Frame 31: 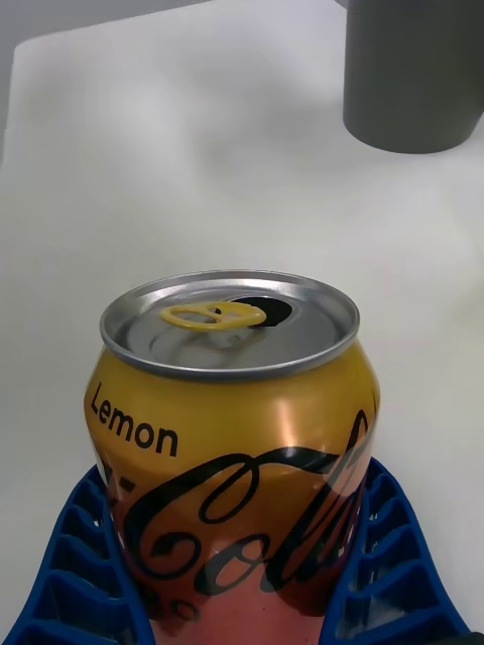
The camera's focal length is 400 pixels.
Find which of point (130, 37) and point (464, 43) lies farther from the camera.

Point (130, 37).

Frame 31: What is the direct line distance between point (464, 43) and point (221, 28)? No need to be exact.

55cm.

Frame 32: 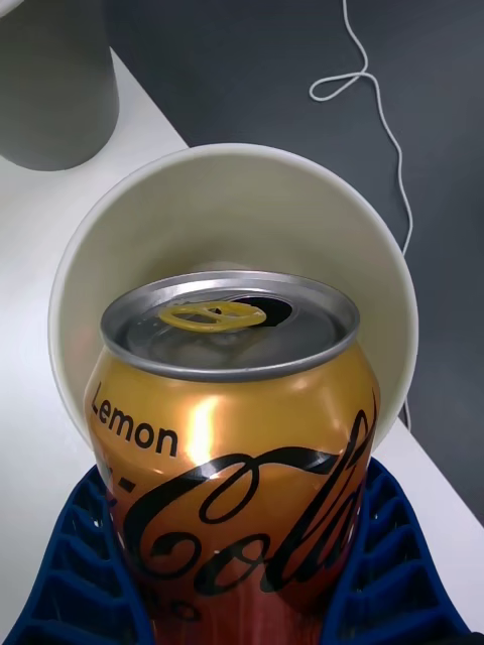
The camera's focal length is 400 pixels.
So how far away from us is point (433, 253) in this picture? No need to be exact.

117cm.

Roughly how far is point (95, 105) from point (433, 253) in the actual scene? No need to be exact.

107cm.

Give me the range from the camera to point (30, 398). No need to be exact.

43cm.

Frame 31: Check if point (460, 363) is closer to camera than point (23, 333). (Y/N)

Y.

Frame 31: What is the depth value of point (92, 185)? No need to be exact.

46cm.

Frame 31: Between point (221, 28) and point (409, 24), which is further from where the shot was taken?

Point (221, 28).

